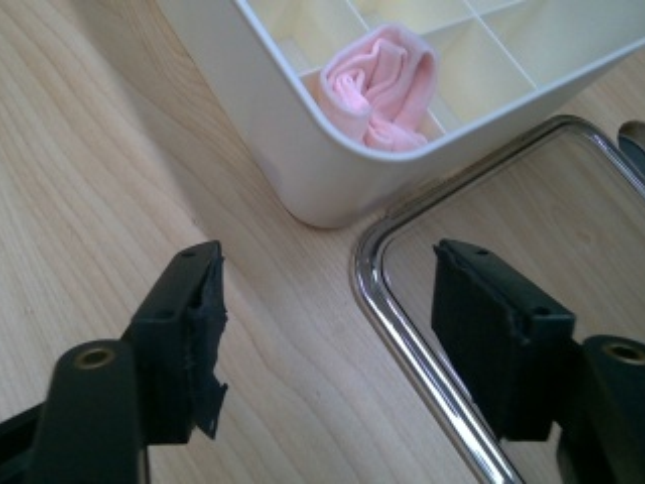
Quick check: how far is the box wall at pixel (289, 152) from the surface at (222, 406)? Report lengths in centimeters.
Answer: 10.4 cm
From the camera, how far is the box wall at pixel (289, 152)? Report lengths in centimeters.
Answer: 17.4 cm
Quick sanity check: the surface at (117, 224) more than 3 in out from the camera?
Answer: Yes
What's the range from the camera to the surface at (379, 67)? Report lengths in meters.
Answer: 0.195 m
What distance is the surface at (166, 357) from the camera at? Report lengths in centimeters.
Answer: 6.8 cm
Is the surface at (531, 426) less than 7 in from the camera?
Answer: Yes
